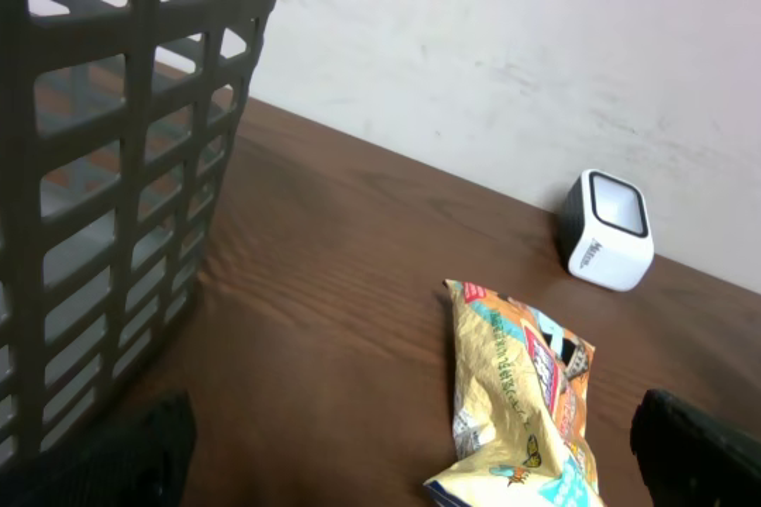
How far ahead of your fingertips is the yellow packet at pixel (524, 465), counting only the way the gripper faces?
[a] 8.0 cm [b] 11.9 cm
a
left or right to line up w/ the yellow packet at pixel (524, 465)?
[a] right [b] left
a
